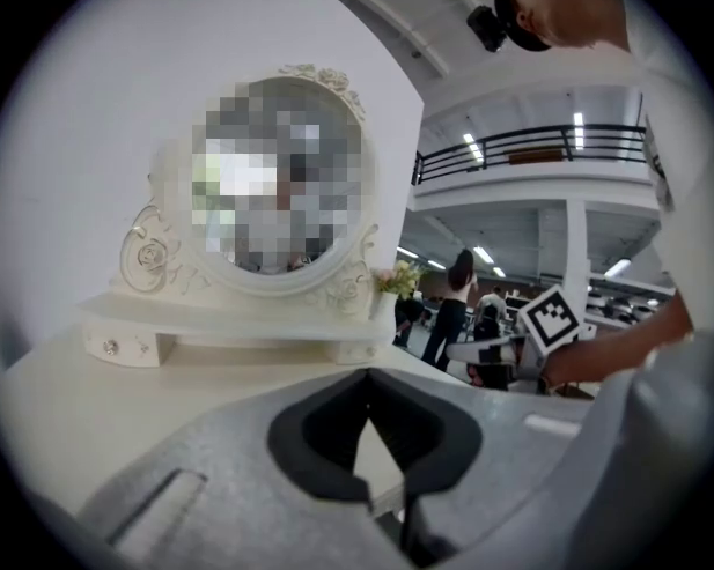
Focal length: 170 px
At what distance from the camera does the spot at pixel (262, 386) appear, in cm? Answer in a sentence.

In this image, the depth of the spot at pixel (262, 386) is roughly 28 cm.

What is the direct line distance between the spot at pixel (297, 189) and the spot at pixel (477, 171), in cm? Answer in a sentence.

The estimated distance from the spot at pixel (477, 171) to the spot at pixel (297, 189) is 269 cm.

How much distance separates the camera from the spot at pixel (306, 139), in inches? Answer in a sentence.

The depth of the spot at pixel (306, 139) is 16 in.

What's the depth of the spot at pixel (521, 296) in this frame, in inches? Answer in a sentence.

From where the picture was taken, the spot at pixel (521, 296) is about 166 in away.

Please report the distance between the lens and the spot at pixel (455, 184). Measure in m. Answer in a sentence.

Measured from the camera, the spot at pixel (455, 184) is 2.16 m away.

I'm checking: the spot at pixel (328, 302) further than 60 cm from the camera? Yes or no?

No.

